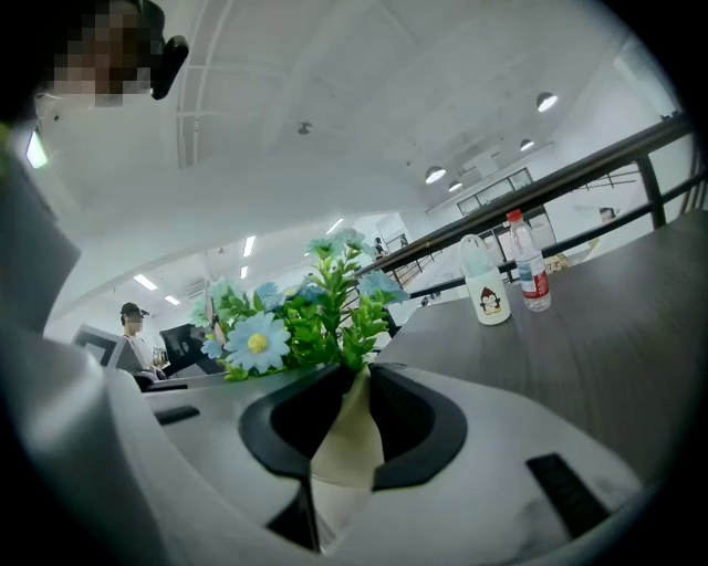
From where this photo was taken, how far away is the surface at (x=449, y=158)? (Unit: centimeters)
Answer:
Looks like 392.2 centimeters.
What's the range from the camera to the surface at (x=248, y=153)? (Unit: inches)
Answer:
77.1 inches, roughly.
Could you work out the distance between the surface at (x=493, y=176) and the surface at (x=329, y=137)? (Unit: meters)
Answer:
Close to 5.492 meters.
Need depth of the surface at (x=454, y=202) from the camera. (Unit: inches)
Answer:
I'd say 214.3 inches.
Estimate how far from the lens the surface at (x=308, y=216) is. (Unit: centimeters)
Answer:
That's 256.6 centimeters.
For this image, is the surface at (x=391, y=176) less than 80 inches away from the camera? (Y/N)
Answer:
N.
